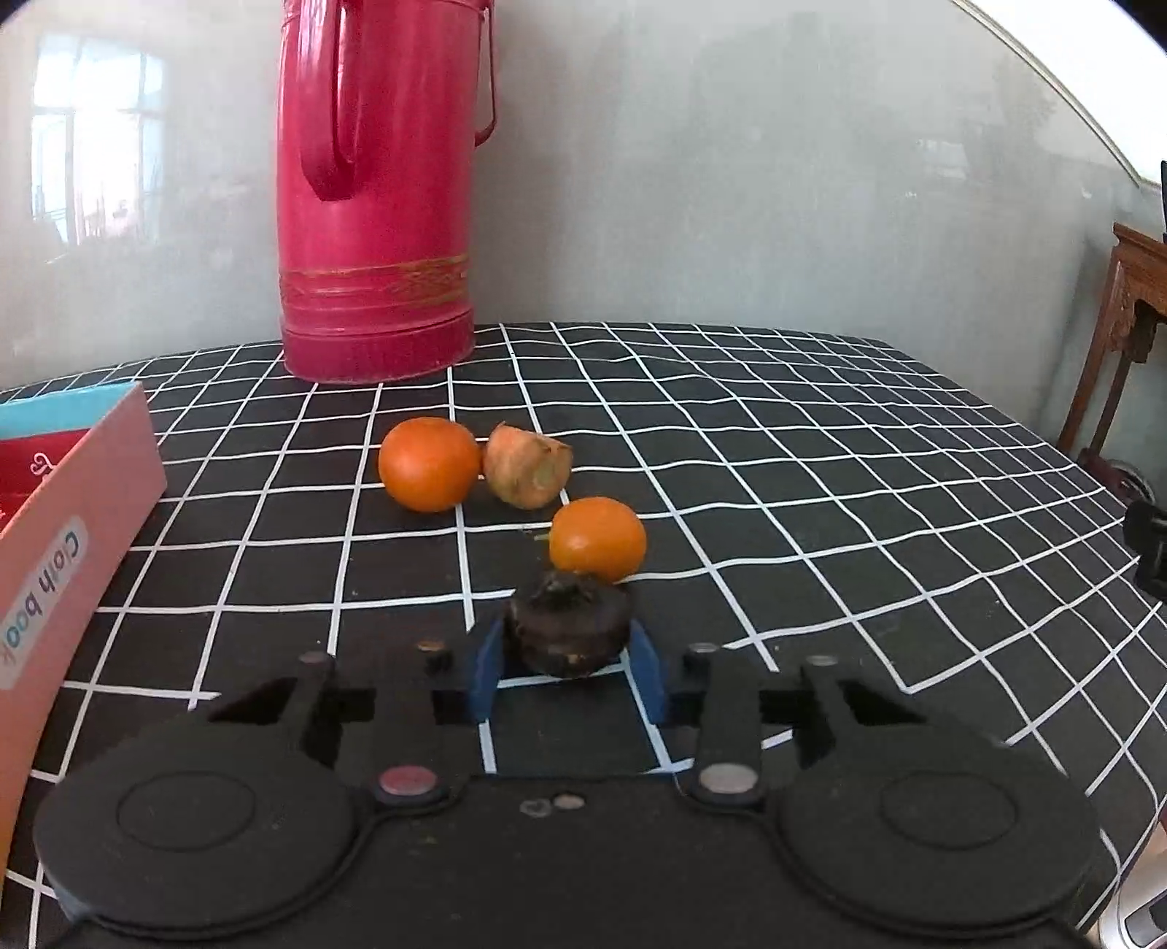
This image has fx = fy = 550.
[request] Can you tell whether the brown cut fruit is broader than 86 mm? Return a boolean.
[reply] False
[request] closest to cam between the brown cut fruit and the black grid-checked tablecloth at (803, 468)?
[reply] The brown cut fruit.
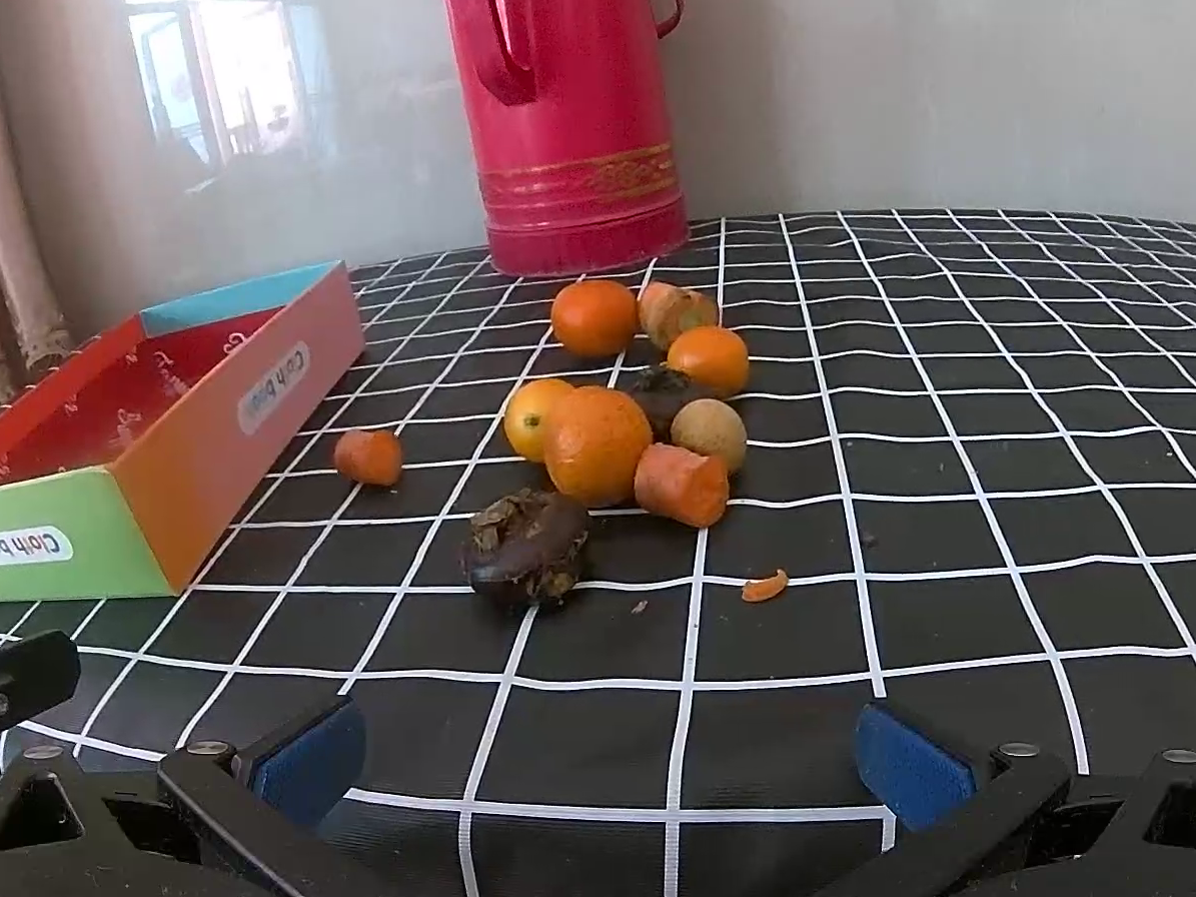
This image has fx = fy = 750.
[request] Can you tell whether the dark mangosteen is broader than 20 mm? Return a boolean.
[reply] True
